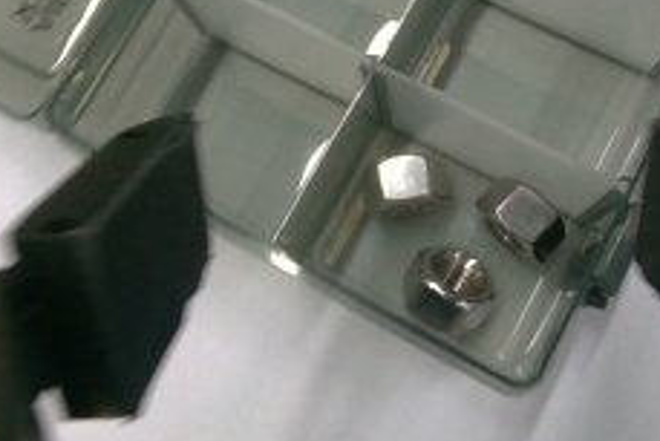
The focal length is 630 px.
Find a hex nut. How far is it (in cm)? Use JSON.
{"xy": [413, 180], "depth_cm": 17.2}
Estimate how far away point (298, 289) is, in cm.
17.9
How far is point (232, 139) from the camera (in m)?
0.189
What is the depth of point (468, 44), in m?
0.188
